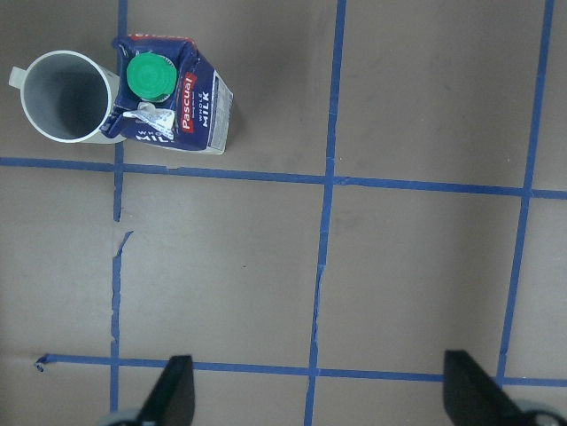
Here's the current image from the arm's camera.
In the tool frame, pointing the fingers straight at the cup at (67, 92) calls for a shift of 24.5 cm left and 15.4 cm up.
